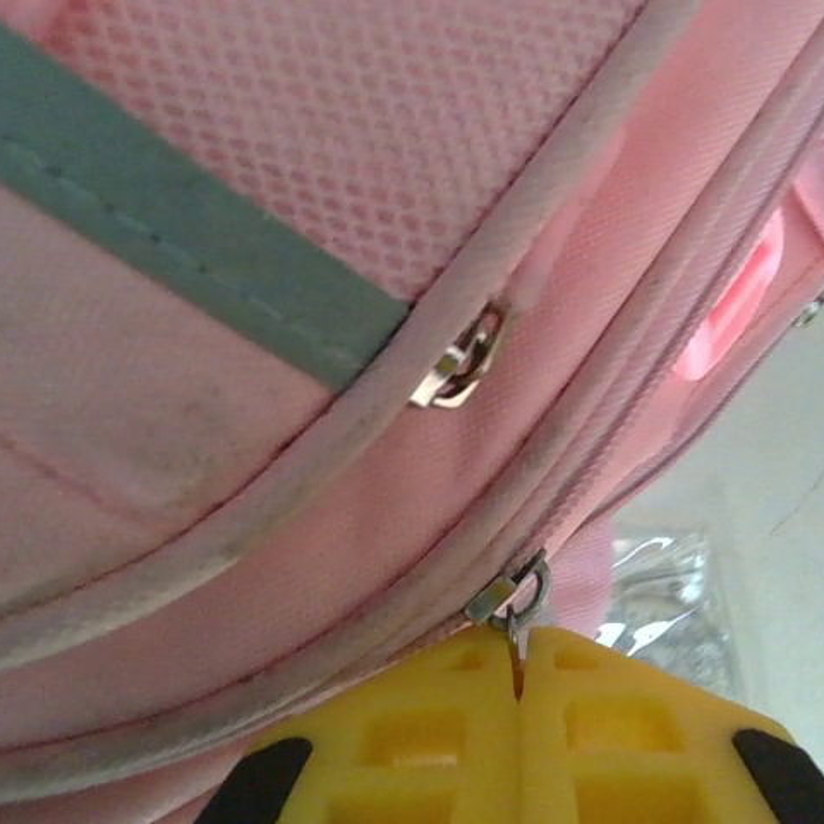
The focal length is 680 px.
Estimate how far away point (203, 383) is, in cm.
6.5
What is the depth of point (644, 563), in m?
0.21
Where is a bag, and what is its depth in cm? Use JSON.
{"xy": [342, 287], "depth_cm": 6.6}
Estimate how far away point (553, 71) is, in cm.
6.9
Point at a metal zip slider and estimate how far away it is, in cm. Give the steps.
Pixel: (464, 364)
Opposite edges: (432, 405), (506, 311)
Apparent size = √((506 - 432)² + (405 - 311)²) = 120 px
Real size ≈ 1.4 cm
Distance = focal length × real size / apparent size = 680 × 1.4 / 120 = 7.9 cm
